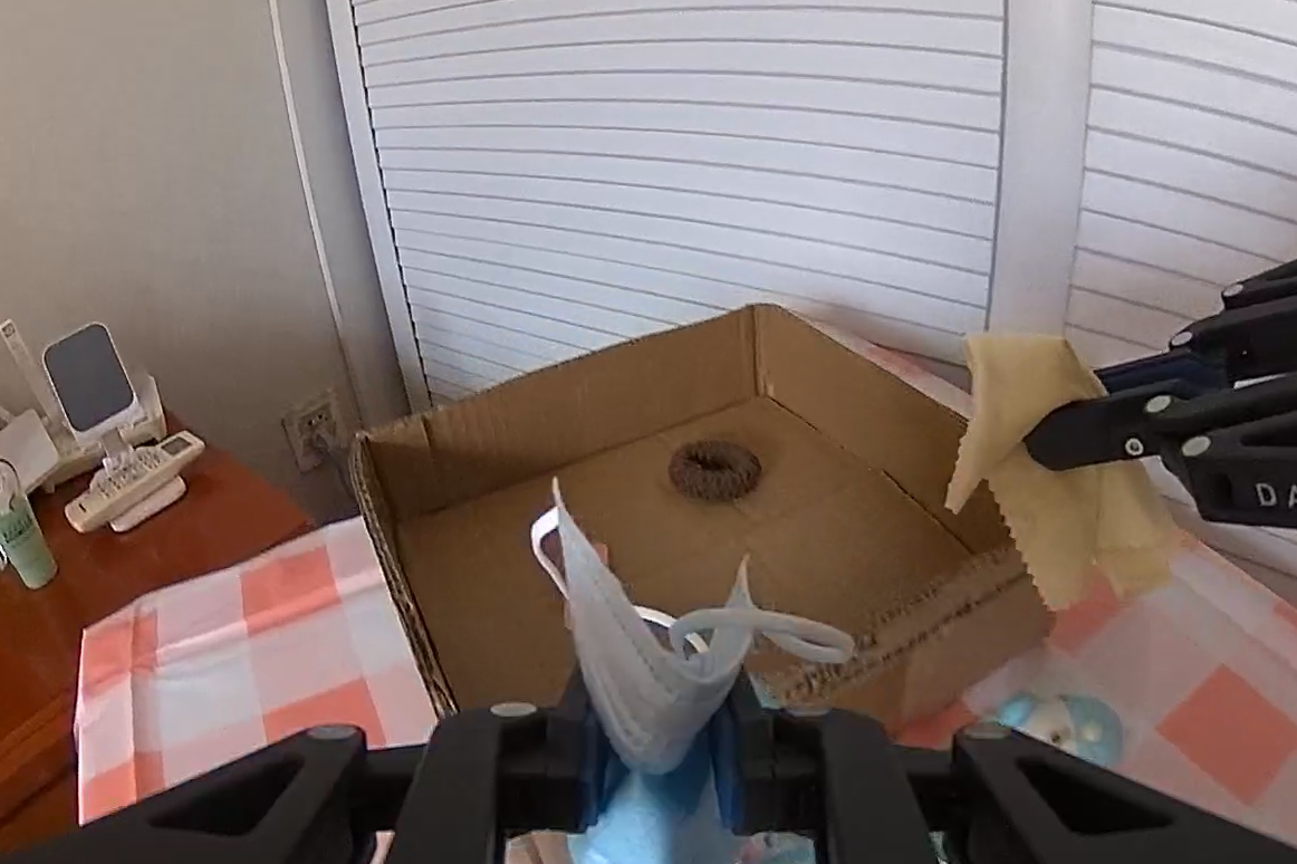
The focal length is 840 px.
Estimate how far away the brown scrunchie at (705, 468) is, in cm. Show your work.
True size: about 4.8 cm
Edges: (669, 471), (760, 471)
Size in pixels = 760 - 669 = 91 px
Distance = focal length * true size / size in pixels = 840 * 4.8 / 91 = 44.3 cm
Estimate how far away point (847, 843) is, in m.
0.072
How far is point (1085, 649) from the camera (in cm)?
33.7
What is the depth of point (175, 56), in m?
0.701
